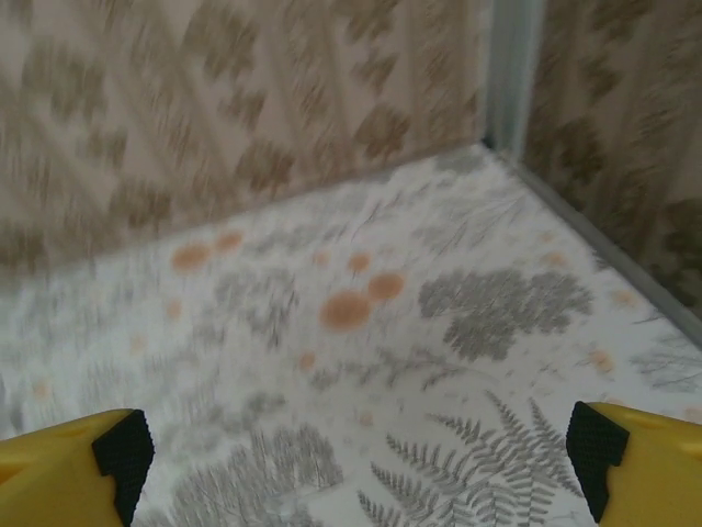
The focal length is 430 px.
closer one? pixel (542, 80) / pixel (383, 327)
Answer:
pixel (383, 327)
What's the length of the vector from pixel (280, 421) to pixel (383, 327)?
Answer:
about 10.2 centimeters
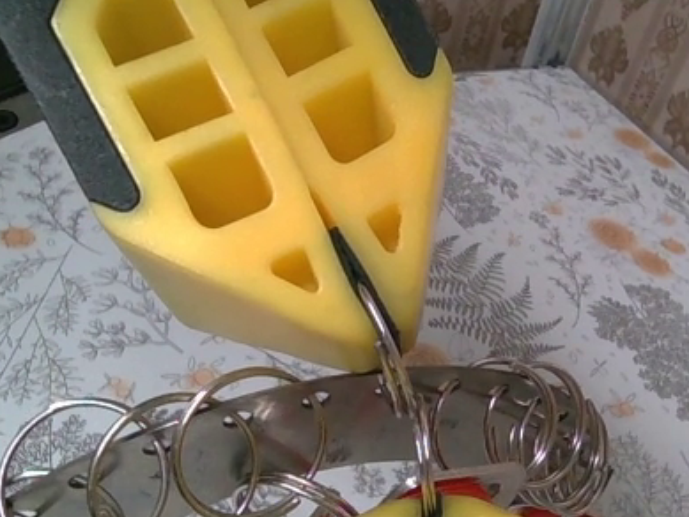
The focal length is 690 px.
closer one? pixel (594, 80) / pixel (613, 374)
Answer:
pixel (613, 374)
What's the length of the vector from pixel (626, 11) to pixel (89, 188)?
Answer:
about 81.0 centimeters
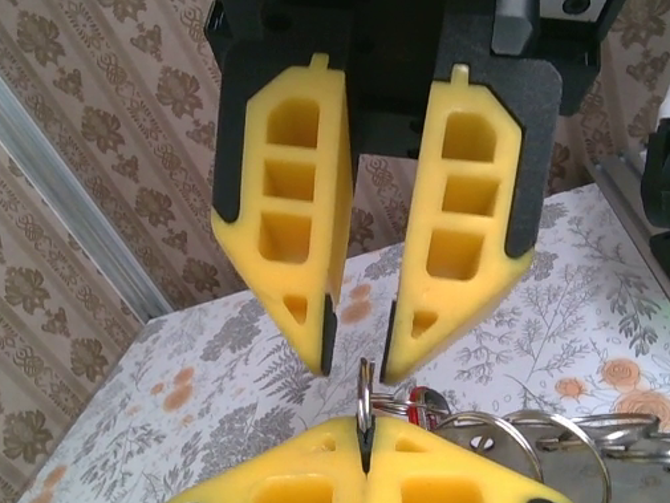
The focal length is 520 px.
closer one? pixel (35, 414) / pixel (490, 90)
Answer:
pixel (490, 90)
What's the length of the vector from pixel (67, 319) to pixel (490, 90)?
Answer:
about 80.6 centimeters
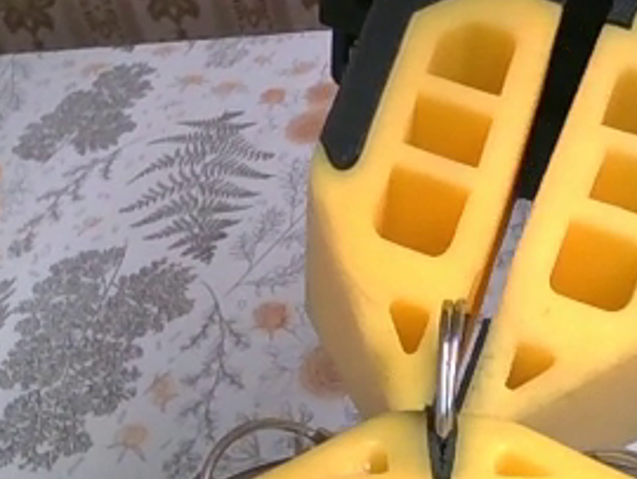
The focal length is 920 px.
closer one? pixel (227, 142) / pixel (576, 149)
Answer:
pixel (576, 149)
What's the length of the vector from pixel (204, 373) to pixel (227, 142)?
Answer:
about 20.6 centimeters
